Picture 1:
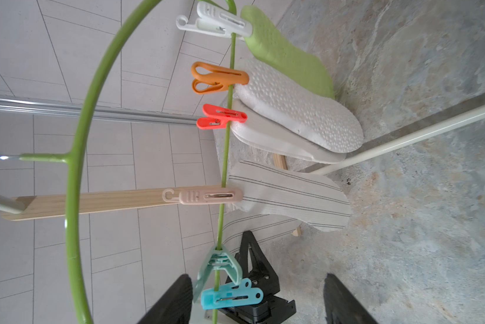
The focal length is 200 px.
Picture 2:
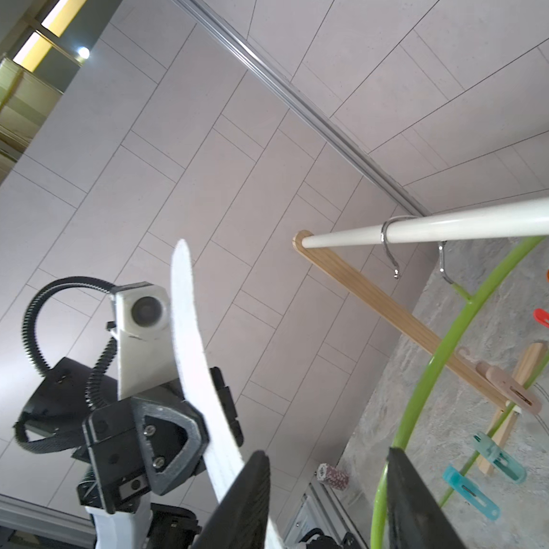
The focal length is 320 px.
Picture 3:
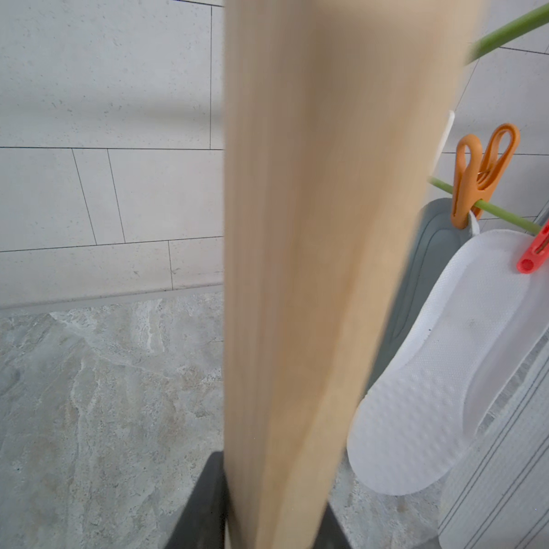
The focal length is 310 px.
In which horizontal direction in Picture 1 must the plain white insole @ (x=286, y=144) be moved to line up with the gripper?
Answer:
Left.
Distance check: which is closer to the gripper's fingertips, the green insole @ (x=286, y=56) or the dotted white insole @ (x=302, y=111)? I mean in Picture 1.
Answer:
The dotted white insole.
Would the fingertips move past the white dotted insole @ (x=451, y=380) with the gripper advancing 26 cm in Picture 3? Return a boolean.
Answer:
True
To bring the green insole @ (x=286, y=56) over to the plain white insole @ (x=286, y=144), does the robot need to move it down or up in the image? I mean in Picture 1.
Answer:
Down.
